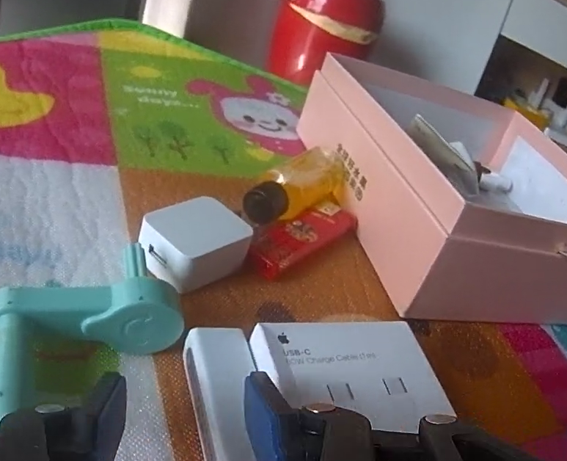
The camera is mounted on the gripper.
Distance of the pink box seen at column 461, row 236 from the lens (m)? 0.245
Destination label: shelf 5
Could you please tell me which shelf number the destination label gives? The destination label gives shelf 5.
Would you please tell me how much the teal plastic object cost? I can't tell from the photo.
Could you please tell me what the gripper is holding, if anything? The gripper does not appear to be holding anything.
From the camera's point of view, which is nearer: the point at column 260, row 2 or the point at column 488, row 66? point at column 260, row 2
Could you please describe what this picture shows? A colourful cartoon-patterned mat holds an open pink box, a white USB-C charge cable box, a white block-shaped item, a small bottle of yellow liquid, a red packet and a teal plastic object, with dark gripper fingers at the bottom edge.
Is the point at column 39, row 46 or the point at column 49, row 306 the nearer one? point at column 49, row 306
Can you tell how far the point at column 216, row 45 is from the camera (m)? 1.423
